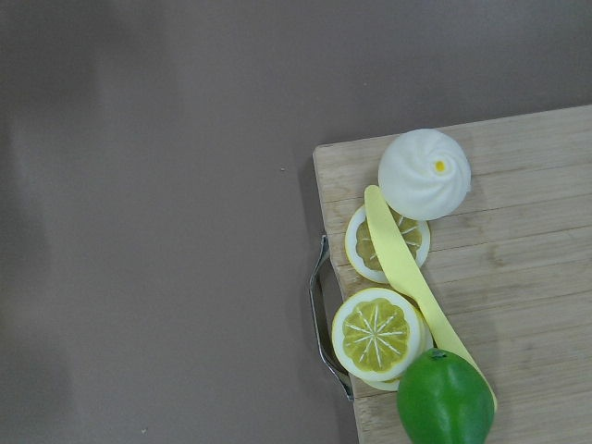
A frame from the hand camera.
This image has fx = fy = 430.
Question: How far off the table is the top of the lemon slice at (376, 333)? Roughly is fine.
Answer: 0.03 meters

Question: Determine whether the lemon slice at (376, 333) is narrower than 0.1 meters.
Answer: yes

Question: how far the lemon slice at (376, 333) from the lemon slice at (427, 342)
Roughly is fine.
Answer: 0.04 meters

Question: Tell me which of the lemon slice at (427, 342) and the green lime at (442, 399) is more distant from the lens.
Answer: the lemon slice

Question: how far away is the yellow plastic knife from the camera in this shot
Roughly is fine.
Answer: 0.29 meters

